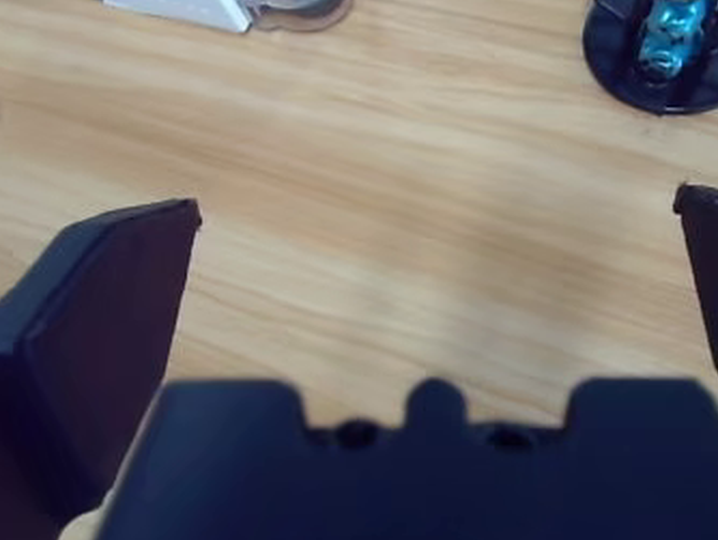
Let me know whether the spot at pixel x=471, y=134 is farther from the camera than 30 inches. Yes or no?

no

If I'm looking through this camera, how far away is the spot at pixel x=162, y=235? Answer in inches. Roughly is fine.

5

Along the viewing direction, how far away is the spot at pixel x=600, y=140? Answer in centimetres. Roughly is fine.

37

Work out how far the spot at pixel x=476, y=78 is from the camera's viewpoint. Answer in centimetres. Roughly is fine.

40

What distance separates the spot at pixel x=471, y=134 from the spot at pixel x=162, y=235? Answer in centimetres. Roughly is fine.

31

